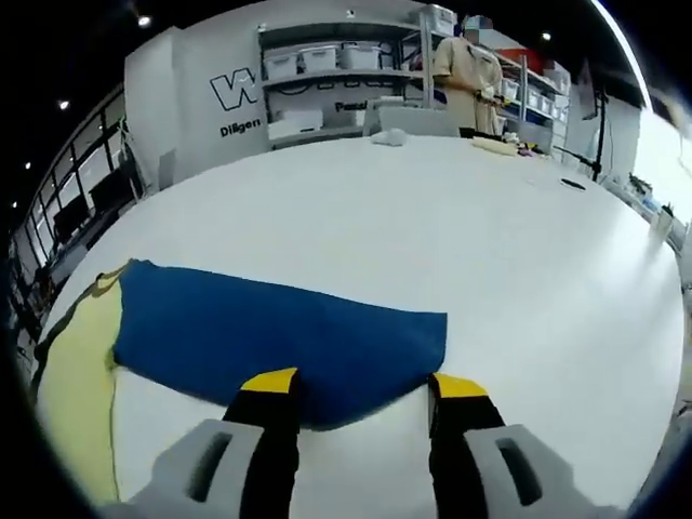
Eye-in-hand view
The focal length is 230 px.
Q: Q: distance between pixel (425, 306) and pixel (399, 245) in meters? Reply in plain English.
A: I'd say 0.080m.
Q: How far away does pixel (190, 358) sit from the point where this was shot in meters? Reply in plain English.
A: It's 0.128m away.
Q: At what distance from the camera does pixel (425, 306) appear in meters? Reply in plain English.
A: Maybe 0.164m.
